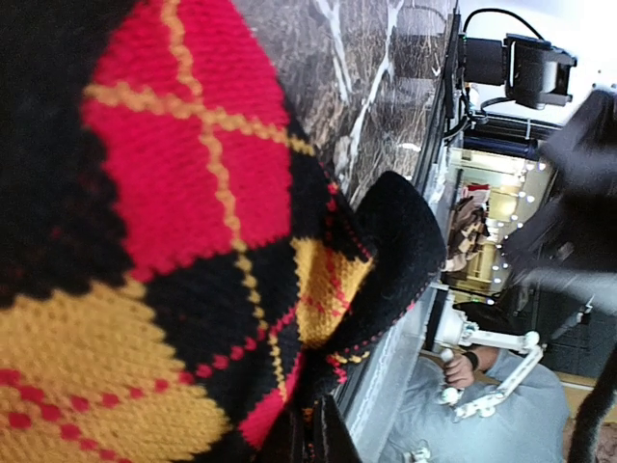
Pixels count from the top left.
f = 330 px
The real-world distance between the surface at [377, 448] and the surface at [298, 280] is approximately 0.49 m.
The estimated depth of the surface at [377, 448] from the camera is 0.42 m.
By my estimate, the surface at [458, 59] is 0.33 m from the camera.
Of the two, the surface at [472, 120] and the surface at [510, 127], the farther is the surface at [510, 127].
The vector from the surface at [472, 120] to the surface at [458, 59] has a length of 0.12 m.
